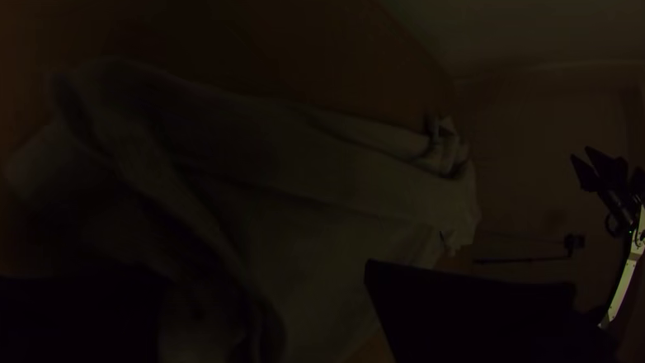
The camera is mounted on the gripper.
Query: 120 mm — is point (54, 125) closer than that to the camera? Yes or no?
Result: yes
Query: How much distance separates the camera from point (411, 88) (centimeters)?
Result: I'd estimate 37.8 cm.
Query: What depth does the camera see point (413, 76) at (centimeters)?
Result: 39.9 cm from the camera.
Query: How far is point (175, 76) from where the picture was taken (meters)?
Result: 0.108 m or so.
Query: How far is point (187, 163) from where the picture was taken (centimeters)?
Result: Point (187, 163) sits about 10.9 cm away.
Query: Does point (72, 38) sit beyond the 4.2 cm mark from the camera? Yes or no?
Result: yes
